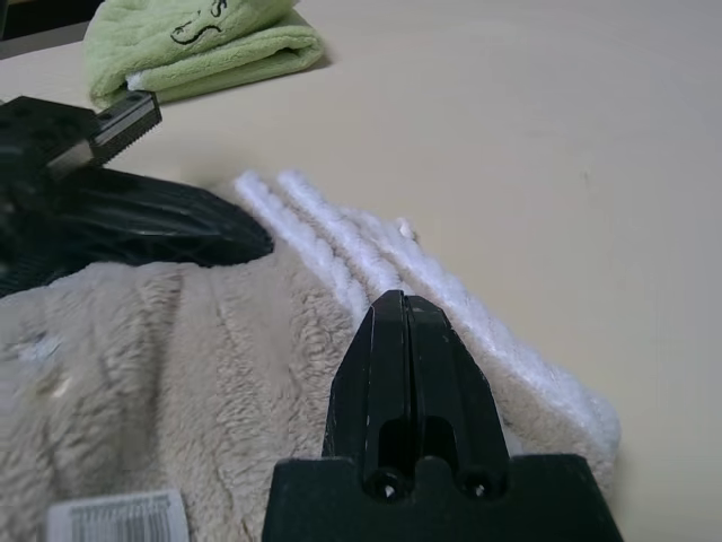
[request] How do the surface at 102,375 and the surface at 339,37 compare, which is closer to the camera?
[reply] the surface at 102,375
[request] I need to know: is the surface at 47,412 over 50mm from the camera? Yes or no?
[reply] yes
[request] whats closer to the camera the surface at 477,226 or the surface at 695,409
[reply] the surface at 695,409
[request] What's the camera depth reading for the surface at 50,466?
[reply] about 99mm
